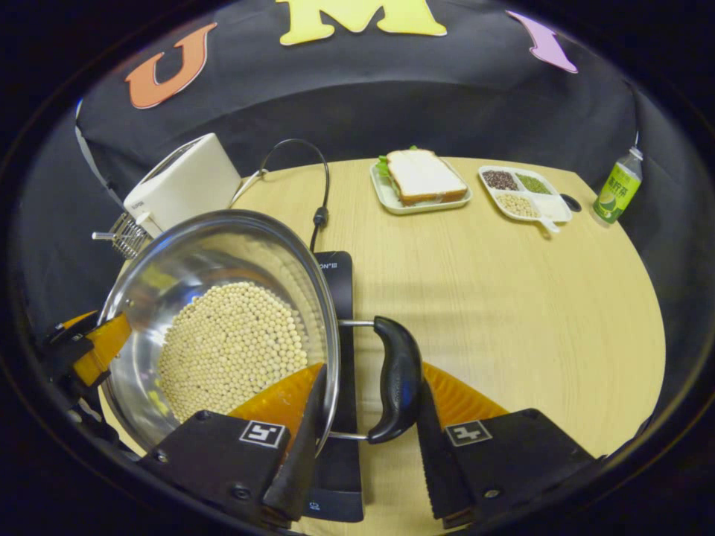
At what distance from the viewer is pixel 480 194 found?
358 mm

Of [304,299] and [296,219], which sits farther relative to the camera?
[296,219]

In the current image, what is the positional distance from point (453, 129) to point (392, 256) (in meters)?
0.453

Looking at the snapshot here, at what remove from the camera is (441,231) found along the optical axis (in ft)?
1.050

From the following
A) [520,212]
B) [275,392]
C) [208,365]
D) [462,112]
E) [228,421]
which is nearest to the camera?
[228,421]

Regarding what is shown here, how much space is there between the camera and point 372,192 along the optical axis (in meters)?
0.385

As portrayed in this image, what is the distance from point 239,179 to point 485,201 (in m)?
0.503

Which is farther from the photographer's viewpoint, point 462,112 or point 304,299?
point 462,112

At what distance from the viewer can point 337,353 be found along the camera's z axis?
0.121 meters

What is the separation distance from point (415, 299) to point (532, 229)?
0.796 ft

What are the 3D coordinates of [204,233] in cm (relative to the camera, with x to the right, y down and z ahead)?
(-15.3, -4.0, 20.1)

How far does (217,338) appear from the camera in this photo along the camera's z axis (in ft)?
0.631

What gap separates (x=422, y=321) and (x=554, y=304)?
0.605 ft

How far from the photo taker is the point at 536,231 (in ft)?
0.973

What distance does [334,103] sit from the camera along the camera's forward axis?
409mm

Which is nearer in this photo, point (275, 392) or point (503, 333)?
point (275, 392)

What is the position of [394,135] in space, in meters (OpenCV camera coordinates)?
(0.086, -0.365, 0.492)

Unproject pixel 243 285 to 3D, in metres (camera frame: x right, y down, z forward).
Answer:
(-0.116, 0.020, 0.223)

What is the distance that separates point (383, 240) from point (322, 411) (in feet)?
0.851

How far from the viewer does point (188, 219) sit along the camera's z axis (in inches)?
7.71

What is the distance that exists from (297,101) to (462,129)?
40.1cm

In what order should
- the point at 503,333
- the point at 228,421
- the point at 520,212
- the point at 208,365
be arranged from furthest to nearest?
the point at 520,212, the point at 503,333, the point at 208,365, the point at 228,421

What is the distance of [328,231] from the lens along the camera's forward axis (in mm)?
344
